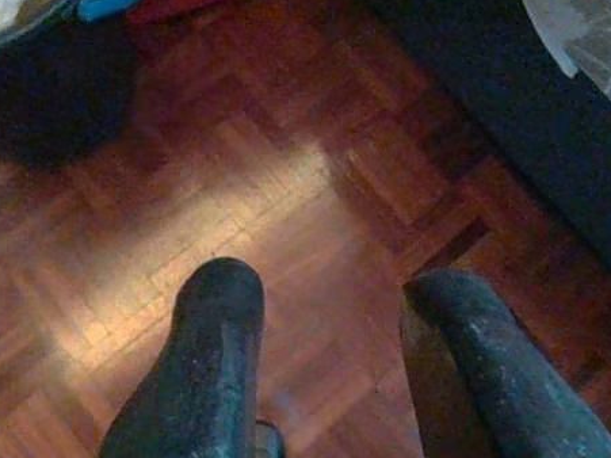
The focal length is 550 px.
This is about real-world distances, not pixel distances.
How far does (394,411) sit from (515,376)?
604mm

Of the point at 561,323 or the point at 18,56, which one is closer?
the point at 18,56

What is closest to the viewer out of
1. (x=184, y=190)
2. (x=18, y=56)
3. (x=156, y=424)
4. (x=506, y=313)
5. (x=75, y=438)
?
(x=156, y=424)

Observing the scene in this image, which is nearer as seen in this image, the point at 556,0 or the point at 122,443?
the point at 122,443

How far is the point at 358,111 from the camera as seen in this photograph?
0.742 m

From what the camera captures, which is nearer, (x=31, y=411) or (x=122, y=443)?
(x=122, y=443)

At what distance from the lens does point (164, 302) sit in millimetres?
641

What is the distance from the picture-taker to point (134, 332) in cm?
62.7

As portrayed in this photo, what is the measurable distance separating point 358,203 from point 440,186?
4.51 inches

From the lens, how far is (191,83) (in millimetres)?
720

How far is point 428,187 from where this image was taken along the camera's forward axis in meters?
0.723

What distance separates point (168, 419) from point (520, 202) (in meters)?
0.741

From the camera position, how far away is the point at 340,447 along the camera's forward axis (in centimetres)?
61.3

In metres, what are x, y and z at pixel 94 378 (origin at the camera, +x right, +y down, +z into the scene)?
(-0.240, 0.170, 0.607)

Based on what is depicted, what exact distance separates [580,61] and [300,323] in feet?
1.295

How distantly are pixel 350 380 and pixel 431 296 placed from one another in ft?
1.872

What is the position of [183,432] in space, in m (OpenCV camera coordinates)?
(-0.013, 0.022, 0.057)

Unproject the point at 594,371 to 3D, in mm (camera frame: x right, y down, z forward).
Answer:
(356, 177, 674)

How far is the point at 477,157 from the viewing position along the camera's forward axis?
74.6cm

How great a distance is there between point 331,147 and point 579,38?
0.306 meters

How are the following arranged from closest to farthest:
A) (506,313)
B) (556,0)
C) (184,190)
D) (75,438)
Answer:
(506,313) → (556,0) → (75,438) → (184,190)

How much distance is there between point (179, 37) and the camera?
73.5 cm

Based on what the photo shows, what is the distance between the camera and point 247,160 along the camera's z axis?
2.302 ft
